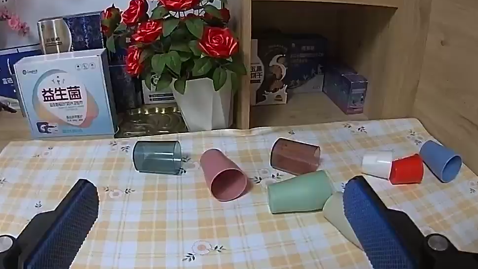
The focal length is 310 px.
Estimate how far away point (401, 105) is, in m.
0.77
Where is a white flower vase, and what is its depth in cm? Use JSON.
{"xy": [205, 108], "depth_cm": 71.5}
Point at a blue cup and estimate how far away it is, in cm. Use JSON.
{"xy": [444, 161], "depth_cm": 50.2}
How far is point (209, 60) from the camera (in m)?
0.63
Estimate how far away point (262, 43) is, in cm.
87.1
